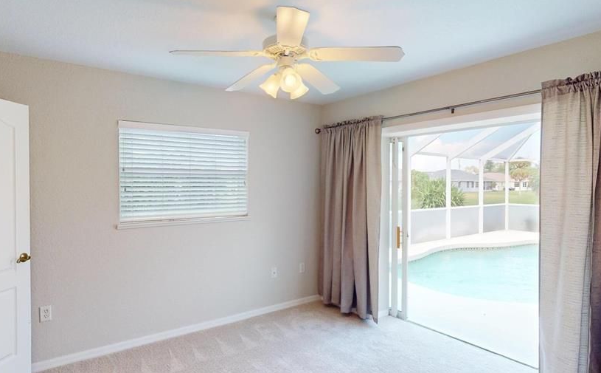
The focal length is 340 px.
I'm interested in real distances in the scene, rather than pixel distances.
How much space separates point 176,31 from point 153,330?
103 inches

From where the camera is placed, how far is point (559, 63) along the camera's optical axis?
250 cm

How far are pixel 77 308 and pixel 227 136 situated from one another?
2.07 metres

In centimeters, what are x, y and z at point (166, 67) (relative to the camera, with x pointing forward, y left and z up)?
(281, 115, 101)

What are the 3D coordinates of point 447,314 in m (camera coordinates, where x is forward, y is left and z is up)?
(3.98, -1.62, -1.43)

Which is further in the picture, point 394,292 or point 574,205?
point 394,292

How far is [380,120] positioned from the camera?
359cm

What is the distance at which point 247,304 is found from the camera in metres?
3.75

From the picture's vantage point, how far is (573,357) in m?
2.32

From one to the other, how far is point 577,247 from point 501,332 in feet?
5.34

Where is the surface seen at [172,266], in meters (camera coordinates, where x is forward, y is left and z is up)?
(3.24, 1.26, -0.77)

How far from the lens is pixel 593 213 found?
229 centimetres

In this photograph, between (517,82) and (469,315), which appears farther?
(469,315)

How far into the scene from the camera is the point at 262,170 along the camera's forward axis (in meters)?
3.85

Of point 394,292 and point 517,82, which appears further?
point 394,292

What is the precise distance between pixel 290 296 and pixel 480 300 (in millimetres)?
2322

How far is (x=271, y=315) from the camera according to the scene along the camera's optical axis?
3.82m

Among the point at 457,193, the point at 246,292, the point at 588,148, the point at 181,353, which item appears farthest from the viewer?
the point at 457,193

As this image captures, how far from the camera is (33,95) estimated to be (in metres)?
2.50

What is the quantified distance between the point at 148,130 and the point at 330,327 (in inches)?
104

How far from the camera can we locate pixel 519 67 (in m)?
2.69

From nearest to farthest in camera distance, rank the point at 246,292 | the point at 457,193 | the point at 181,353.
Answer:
the point at 181,353, the point at 246,292, the point at 457,193

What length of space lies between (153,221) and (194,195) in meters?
0.48
